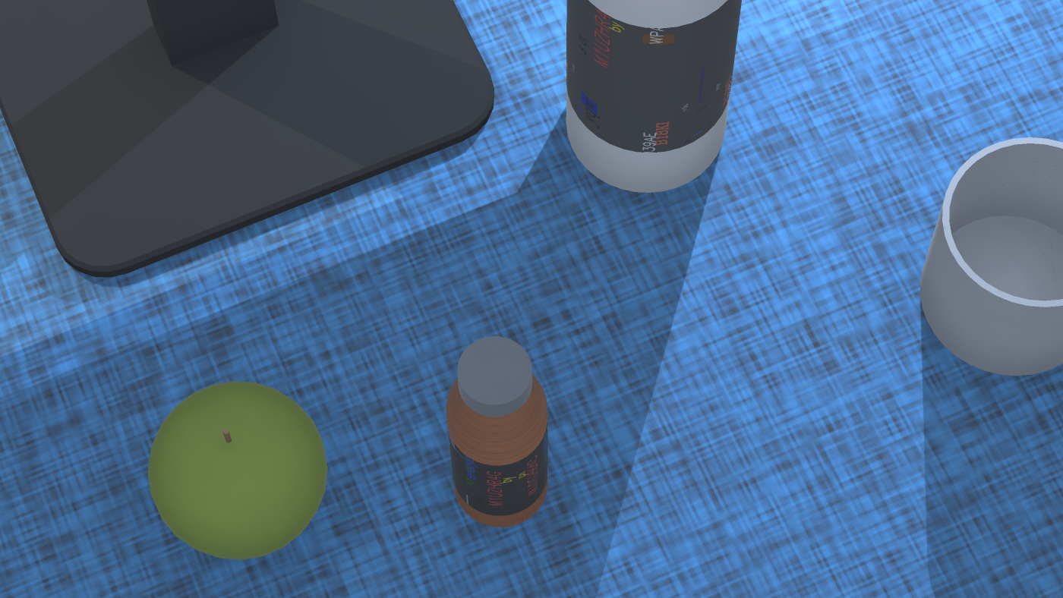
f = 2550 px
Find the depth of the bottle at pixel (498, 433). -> 1.039 m
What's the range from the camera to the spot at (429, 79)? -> 1.214 m
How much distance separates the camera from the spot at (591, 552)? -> 1.124 m
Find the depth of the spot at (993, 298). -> 1.096 m
